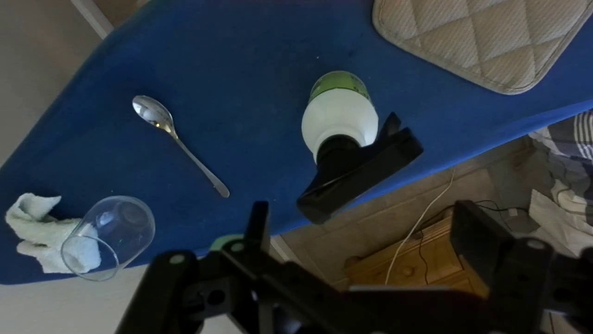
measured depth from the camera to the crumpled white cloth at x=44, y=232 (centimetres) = 49.2
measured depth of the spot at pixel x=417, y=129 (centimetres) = 41.9
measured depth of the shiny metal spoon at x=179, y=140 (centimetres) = 44.7
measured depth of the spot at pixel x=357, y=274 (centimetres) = 156.2
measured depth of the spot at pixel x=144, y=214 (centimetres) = 49.7
